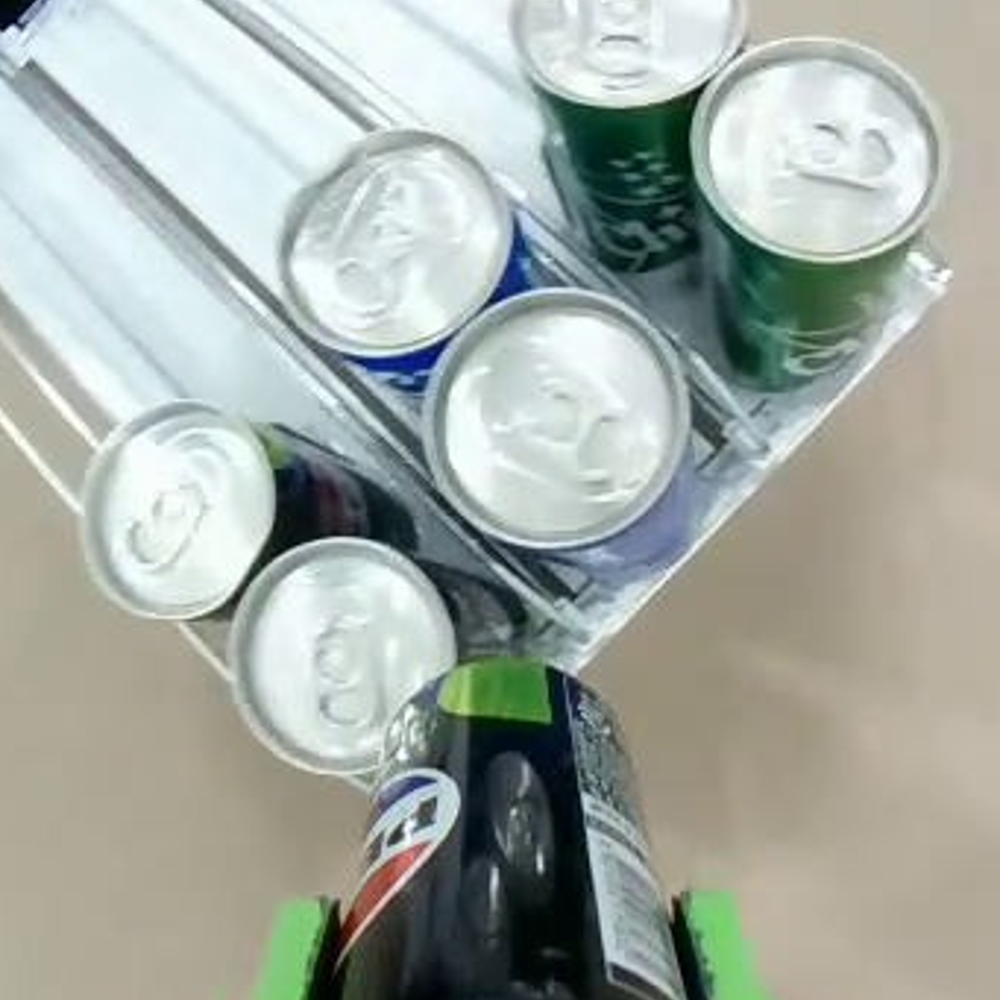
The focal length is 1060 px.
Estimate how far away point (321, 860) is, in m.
0.362
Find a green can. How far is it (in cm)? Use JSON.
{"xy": [816, 142], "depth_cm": 19.4}
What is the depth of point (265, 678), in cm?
23.4
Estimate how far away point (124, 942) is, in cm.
37.7
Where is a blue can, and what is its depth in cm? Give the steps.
Pixel: (406, 241)
Edge pixels: (312, 338), (485, 170)
Size in pixels = √((485 - 312)² + (338 - 170)²) = 241 px
Physical size ≈ 5.1 cm
Distance from the camera = focal length · physical size / size in pixels = 1060 · 5.1 / 241 = 22.4 cm
